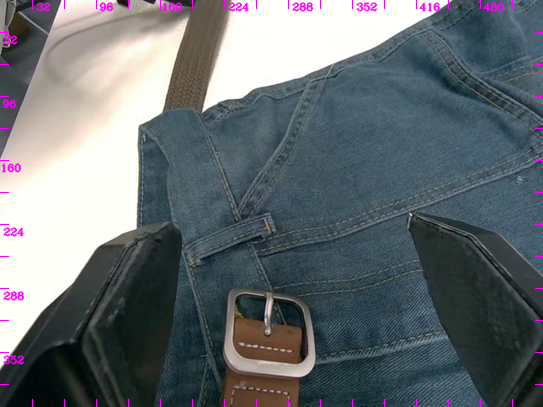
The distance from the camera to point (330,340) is 15.7 cm.
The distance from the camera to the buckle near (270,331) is 14.5 cm.
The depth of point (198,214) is 20.7 cm.
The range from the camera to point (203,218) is 20.6 cm.
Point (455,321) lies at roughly 7.9 cm from the camera.
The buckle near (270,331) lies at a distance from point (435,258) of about 8.3 cm.
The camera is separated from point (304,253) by 18.7 cm.
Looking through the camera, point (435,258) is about 8.8 cm away.
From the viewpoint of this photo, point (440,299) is 8.6 cm away.
